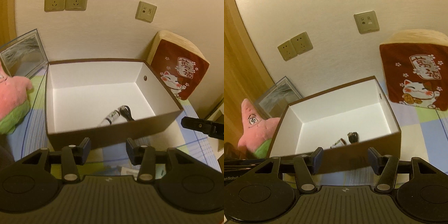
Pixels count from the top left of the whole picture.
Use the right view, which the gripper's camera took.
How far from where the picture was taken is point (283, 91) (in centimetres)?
61.6

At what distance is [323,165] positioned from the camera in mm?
295

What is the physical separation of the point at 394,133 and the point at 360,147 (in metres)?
0.071

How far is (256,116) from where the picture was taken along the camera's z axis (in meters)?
0.460

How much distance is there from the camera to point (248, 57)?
50.2 cm

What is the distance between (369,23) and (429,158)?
0.510 metres

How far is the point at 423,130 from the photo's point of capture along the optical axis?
31.3 centimetres

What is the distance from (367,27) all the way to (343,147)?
18.10 inches

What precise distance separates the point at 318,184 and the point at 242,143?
1.089 ft

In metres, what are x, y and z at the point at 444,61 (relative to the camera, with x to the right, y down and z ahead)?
(0.275, -0.139, 0.227)

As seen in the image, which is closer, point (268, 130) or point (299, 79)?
point (268, 130)

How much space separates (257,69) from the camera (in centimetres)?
55.7

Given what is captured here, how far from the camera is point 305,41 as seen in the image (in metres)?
0.504

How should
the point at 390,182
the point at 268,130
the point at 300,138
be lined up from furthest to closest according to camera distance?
1. the point at 300,138
2. the point at 268,130
3. the point at 390,182

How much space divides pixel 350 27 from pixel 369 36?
0.085 metres

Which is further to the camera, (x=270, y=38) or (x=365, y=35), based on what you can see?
(x=270, y=38)

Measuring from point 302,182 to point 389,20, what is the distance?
56.3cm

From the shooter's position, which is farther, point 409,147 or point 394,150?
point 409,147

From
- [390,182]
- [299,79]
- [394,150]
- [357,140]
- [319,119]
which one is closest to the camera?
[390,182]

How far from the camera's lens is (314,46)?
20.50 inches

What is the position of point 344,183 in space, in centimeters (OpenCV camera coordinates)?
(1.9, 18.5, 29.7)

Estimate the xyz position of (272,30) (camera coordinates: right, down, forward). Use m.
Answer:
(-0.312, -0.395, 0.478)

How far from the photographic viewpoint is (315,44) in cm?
51.3
